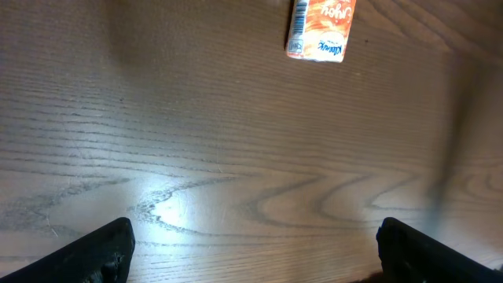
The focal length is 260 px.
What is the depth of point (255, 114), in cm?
26.2
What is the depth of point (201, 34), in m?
0.217
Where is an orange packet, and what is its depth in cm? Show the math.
Pixel: (322, 16)
Endpoints: (290, 23), (348, 33)
Apparent size = sqrt((348 - 290)^2 + (33 - 23)^2) = 59 px
Real size ≈ 5.3 cm
Depth = focal length * real size / apparent size = 260 * 5.3 / 59 = 23.4 cm
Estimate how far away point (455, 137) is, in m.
0.428
